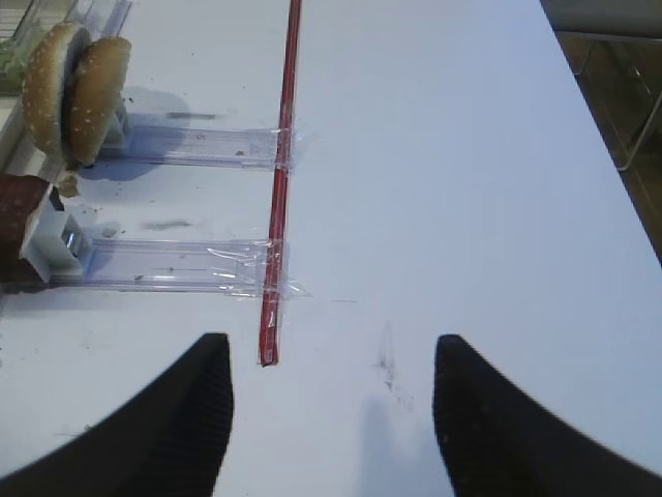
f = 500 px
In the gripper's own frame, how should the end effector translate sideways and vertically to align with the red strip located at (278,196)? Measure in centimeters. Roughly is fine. left 4 centimeters; down 4 centimeters
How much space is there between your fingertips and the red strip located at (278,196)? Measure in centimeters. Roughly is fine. 26 centimeters
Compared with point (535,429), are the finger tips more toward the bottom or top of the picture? top
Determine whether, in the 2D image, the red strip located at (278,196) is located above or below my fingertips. above
